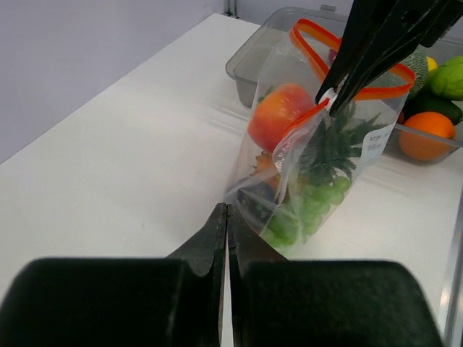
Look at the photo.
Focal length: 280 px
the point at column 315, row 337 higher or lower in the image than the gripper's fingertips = lower
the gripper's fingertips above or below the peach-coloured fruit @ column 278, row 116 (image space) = below
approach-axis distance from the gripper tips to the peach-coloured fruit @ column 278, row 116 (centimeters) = 16.1
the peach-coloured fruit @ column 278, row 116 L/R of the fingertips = right
